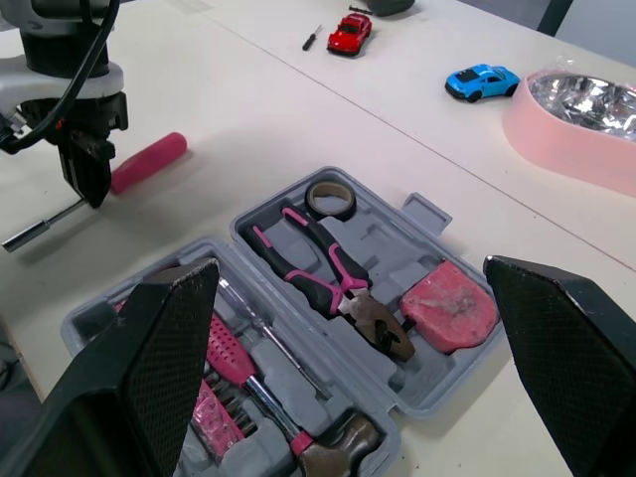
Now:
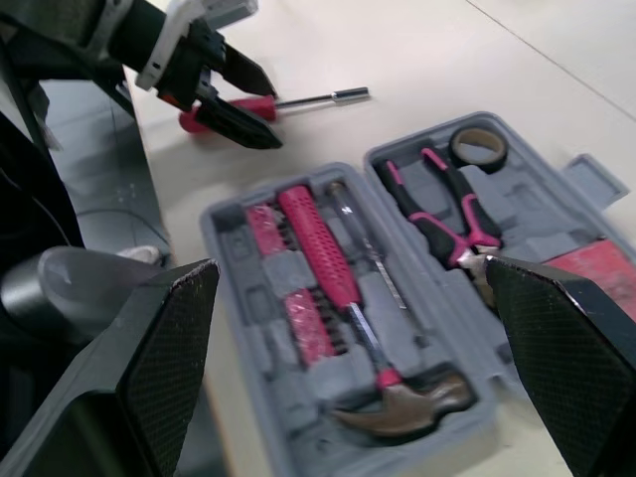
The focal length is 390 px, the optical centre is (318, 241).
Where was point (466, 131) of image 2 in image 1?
[317, 185]
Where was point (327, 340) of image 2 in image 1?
[233, 423]
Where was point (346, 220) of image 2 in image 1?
[225, 293]
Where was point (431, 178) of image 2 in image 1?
[296, 235]
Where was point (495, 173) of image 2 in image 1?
[349, 220]
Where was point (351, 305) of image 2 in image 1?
[249, 379]
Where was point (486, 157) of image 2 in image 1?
[339, 207]
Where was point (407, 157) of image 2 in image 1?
[270, 219]
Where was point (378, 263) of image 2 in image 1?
[266, 329]
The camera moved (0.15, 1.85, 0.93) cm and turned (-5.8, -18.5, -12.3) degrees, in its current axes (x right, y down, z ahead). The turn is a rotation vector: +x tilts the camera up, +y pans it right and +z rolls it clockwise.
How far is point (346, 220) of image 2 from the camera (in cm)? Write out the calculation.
In image 1: (225, 293)
Lens distortion: small
Corrected for the turn = (225, 293) rotated by (5.8, 18.5, 12.3) degrees = (348, 245)
Parallax in y = 245 - 220 = 25 px
Pixels from centre = 245 - 241 = 4 px
Depth = (focal length * move down - pixels from centre * move ahead) / parallax = (390 * 1.85 - 4 * 0.93) / 25 = (721.5 - 3.72) / 25 = 717.78 / 25 = 28.7 cm
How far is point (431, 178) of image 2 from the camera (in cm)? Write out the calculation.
In image 1: (296, 235)
Lens distortion: small
Corrected for the turn = (296, 235) rotated by (5.8, 18.5, 12.3) degrees = (430, 204)
Parallax in y = 204 - 178 = 26 px
Pixels from centre = 204 - 241 = -37 px
Depth = (focal length * move down - pixels from centre * move ahead) / parallax = (390 * 1.85 - (-37) * 0.93) / 26 = (721.5 - (-34.41)) / 26 = 755.91 / 26 = 29.1 cm
